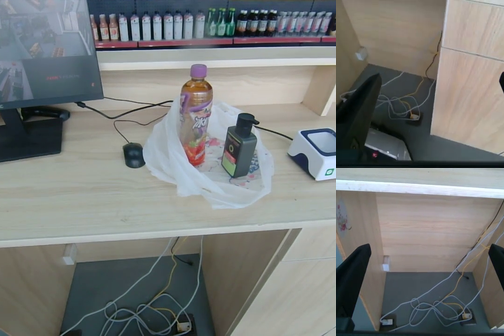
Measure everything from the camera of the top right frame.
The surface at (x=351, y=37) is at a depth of 124 cm.
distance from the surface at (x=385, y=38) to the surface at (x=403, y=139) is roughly 78 cm
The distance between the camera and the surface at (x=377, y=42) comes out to 128 cm.
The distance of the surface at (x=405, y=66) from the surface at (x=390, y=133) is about 59 cm.
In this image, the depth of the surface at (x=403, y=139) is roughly 116 cm.
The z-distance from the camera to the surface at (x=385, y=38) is 121 cm.
